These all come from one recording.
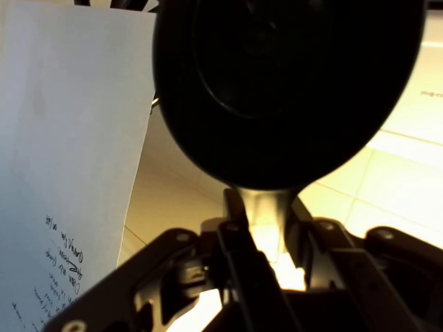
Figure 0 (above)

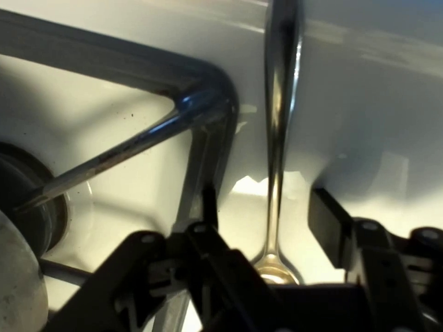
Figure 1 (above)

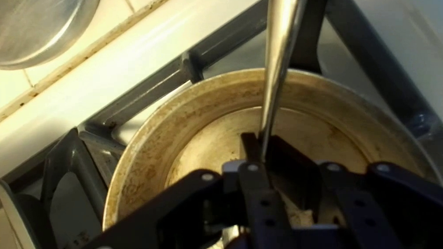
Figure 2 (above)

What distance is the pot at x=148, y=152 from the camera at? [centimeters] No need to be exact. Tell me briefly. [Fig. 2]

It's 17 centimeters away.

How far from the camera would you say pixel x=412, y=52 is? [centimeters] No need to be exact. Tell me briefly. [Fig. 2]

Around 22 centimeters.

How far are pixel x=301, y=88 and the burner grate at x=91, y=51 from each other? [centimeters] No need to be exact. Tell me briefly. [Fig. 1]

Straight line: 10 centimeters.

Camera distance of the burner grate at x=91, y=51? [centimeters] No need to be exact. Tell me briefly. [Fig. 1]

Its depth is about 16 centimeters.

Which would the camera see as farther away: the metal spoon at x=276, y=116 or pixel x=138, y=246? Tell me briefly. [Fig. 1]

Farther: the metal spoon at x=276, y=116

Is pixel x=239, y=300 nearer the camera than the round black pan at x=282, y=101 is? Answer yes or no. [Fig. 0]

yes

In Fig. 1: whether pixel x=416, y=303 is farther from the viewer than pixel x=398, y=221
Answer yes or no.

no

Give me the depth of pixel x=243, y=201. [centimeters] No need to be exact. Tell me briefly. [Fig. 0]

That's 15 centimeters.

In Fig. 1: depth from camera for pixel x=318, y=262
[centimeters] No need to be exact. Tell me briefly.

I'd say 19 centimeters.

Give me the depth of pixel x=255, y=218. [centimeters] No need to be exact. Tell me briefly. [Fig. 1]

Somewhere near 19 centimeters.

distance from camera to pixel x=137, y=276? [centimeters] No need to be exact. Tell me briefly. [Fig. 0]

Around 10 centimeters.

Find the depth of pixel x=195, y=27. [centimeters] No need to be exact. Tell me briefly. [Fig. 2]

Around 25 centimeters.

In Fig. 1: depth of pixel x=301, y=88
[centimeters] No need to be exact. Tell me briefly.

It's roughly 15 centimeters from the lens.

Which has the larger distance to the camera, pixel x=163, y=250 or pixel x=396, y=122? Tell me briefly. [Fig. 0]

My answer is pixel x=396, y=122.

